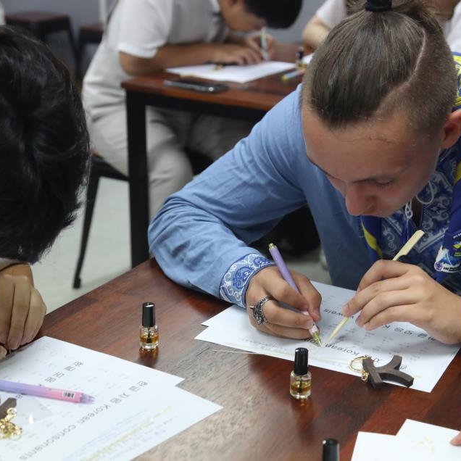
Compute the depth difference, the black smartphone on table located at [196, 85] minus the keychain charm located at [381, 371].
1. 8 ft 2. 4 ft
2
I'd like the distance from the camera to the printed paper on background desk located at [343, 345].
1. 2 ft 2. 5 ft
2
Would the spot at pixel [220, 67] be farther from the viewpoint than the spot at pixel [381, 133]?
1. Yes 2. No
1
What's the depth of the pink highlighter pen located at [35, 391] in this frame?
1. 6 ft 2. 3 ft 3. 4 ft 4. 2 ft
3
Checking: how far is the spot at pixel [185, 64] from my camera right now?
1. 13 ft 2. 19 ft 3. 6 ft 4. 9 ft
4
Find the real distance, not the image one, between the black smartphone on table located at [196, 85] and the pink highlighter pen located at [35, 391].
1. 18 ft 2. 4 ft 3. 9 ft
2
